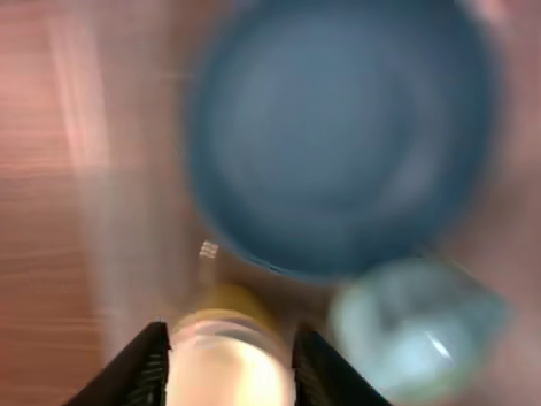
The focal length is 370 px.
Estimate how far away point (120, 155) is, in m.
0.32
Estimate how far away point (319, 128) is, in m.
0.31
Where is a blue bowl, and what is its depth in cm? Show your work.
Pixel: (341, 108)
Opposite edges: (186, 140), (489, 140)
Apparent size = 489 - 186 = 303 px
Physical size ~ 23.1 cm
Distance = focal length * physical size / apparent size = 370 * 23.1 / 303 = 28.2 cm
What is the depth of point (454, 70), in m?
0.28
